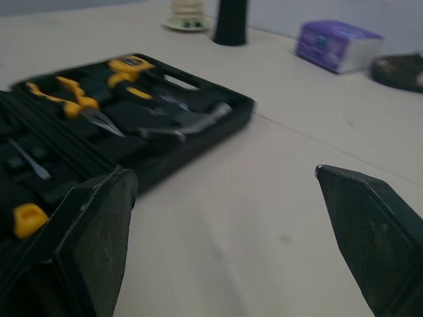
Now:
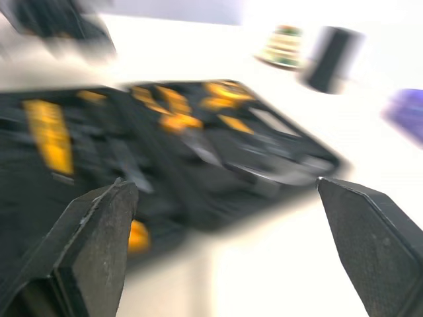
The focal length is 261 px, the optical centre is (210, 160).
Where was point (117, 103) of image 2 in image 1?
[0, 103]
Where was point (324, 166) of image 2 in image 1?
[231, 109]
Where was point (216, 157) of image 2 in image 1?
[119, 128]
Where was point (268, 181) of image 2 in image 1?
[174, 136]
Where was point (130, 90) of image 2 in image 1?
[13, 88]
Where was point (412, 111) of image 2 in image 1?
[312, 43]
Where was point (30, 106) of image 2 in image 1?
out of view
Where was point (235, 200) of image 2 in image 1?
[143, 162]
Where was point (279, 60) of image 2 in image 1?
[185, 25]
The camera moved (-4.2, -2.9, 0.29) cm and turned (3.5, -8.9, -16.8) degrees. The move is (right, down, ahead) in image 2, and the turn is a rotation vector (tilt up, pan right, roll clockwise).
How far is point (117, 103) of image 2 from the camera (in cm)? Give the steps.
Same point in image 1: (0, 103)
Lens distortion: small
With the camera's turn undone = (0, 103) rotated by (-3.5, 8.9, 16.8) degrees = (82, 78)
Shift in x = 82 - 117 = -35 px
Pixels from centre = 82 - 210 = -128 px
Depth = (focal length * move right - pixels from centre * move ahead) / shift = (261 * (-4.2) - (-128) * 0.29) / (-35) = (-1096.2 - (-37.12)) / (-35) = -1059.08 / (-35) = 30.3 cm
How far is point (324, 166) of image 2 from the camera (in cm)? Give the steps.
Same point in image 1: (231, 109)
Lens distortion: small
With the camera's turn undone = (231, 109) rotated by (-3.5, 8.9, 16.8) degrees = (284, 138)
Shift in x = 284 - 324 = -40 px
Pixels from centre = 284 - 210 = 74 px
Depth = (focal length * move right - pixels from centre * move ahead) / shift = (261 * (-4.2) - 74 * 0.29) / (-40) = (-1096.2 - 21.46) / (-40) = -1117.66 / (-40) = 27.9 cm
